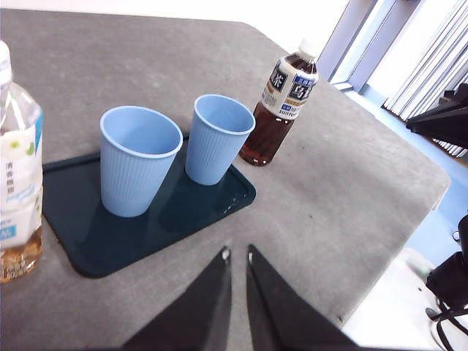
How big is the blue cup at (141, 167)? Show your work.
Physical size ~ 12.4 cm
Edge pixels: (141, 106), (142, 212)
Size in the image = sqrt((142 - 141)**2 + (212 - 106)**2) = 106 px
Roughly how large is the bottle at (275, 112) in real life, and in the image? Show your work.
Physical size ~ 20.8 cm
Edge pixels: (251, 163), (310, 43)
Size in the image = sqrt((310 - 251)**2 + (163 - 43)**2) = 134 px
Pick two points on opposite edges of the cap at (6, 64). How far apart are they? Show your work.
Physical size ~ 2.3 cm
Edge pixels: (6, 44), (6, 82)
Size in the image = 82 - 44 = 38 px
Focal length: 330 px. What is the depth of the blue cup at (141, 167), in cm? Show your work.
Distance = focal length * physical size / size in the image = 330 * 12.4 / 106 = 38.6 cm
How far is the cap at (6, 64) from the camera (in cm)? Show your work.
Distance = focal length * physical size / size in the image = 330 * 2.3 / 38 = 20.0 cm
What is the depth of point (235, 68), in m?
0.834
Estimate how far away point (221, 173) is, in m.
0.481
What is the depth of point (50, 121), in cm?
46.8
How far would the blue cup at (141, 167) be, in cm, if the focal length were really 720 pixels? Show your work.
Distance = focal length * physical size / size in the image = 720 * 12.4 / 106 = 84.2 cm
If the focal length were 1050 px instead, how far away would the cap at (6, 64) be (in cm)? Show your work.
Distance = focal length * physical size / size in the image = 1050 * 2.3 / 38 = 63.6 cm
